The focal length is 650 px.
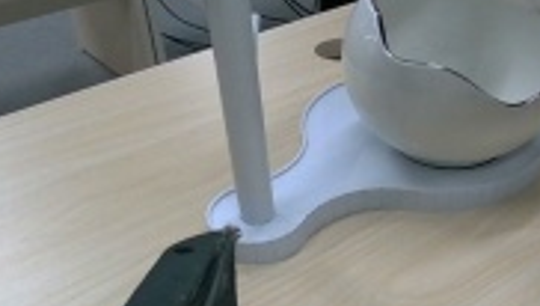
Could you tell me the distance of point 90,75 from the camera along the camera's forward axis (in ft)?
6.828

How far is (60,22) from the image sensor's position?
2465 mm

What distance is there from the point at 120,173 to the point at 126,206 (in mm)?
38

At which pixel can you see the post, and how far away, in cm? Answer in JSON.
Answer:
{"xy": [226, 54], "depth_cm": 30.8}

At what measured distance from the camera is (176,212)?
1.305 feet

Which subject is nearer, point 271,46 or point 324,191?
point 324,191

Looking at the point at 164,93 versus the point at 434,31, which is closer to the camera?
the point at 434,31

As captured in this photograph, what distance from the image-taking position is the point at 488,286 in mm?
318

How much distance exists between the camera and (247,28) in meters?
0.306

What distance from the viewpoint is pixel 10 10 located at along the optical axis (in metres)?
1.599

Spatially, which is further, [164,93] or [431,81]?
[164,93]

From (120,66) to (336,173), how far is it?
5.604 ft

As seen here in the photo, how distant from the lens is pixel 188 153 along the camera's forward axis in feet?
1.495

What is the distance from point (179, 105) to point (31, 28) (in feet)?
6.865

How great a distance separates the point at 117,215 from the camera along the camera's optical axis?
1.316 feet

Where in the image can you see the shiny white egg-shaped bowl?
(458,60)

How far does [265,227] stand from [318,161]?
69 mm

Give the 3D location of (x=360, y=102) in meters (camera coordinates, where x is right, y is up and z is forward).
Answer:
(0.053, 0.029, 0.377)

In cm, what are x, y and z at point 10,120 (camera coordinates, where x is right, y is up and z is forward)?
(-19.4, 2.3, 51.8)
